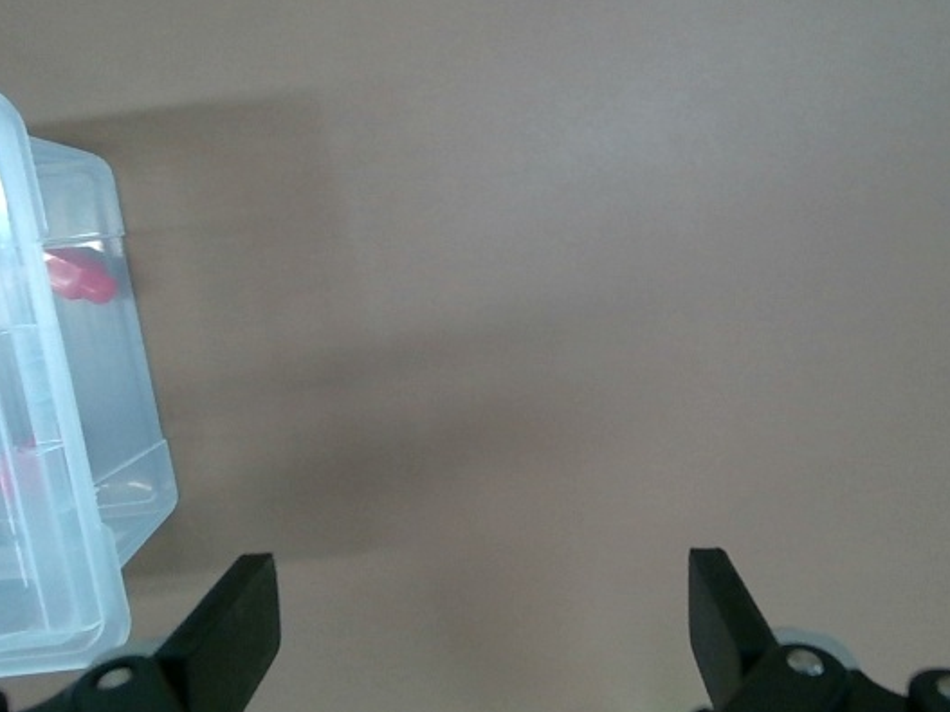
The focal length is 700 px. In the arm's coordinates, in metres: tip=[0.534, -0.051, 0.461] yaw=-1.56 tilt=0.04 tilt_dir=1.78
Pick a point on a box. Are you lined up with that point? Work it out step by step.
Box: at (63, 487)
Spot straight below the gripper: (535, 311)
Offset right in the picture ≈ -0.320 m
Offset up in the picture ≈ -0.098 m
Picture right, in the arm's axes = (cos(yaw), sin(yaw)) = (cos(-1.56), sin(-1.56)) = (0.011, -1.000)
Picture up, in the arm's axes = (-sin(yaw), cos(yaw)) = (1.000, 0.011)
Move = offset right * picture right + offset up * picture up = -0.320 * (0.011, -1.000) + (-0.098) * (1.000, 0.011) = (-0.102, 0.319) m
Target = tip + move = (0.534, -0.051) + (-0.102, 0.319) = (0.432, 0.268) m
Distance to move = sqrt((-0.102)^2 + 0.319^2) = 0.335 m
Lined up (within 0.02 m)? 0.335 >= 0.02, so no
